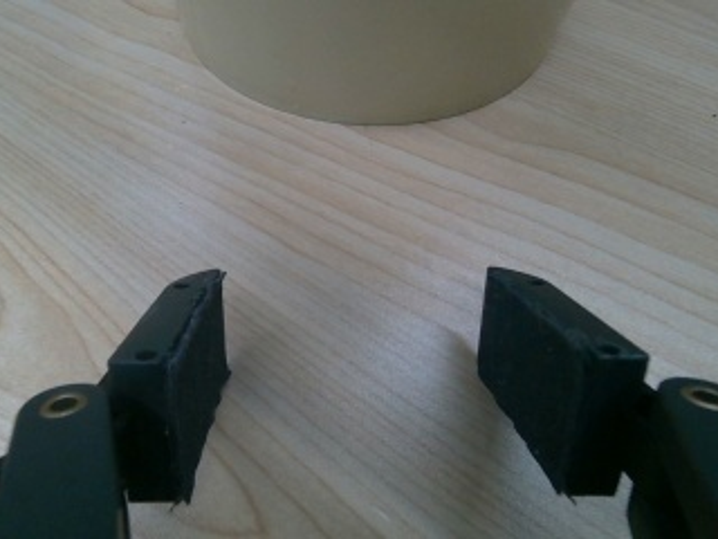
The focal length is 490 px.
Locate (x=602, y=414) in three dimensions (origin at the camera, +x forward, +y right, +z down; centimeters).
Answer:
(6.6, 3.1, 1.9)

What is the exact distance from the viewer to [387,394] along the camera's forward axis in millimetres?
104

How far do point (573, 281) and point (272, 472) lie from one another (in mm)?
83

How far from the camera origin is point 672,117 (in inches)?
6.17

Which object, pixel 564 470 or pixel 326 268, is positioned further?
pixel 326 268

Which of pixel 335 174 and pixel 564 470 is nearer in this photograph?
pixel 564 470

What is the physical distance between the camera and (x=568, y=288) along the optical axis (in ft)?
0.40

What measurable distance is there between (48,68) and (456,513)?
17.3 cm

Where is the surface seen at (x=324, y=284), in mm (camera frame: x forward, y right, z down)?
(117, -9, 4)

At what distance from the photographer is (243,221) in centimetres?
12.4

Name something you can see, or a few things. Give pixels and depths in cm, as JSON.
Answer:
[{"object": "cream perforated-top container", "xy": [378, 57], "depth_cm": 12.7}]

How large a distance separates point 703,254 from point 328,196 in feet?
0.31

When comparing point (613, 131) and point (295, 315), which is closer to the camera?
point (295, 315)

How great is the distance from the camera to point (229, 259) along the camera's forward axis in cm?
11.8

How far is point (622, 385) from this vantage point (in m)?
0.07

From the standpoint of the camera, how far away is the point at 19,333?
103mm

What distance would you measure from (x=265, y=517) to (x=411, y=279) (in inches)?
2.40

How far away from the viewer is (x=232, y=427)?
97 mm
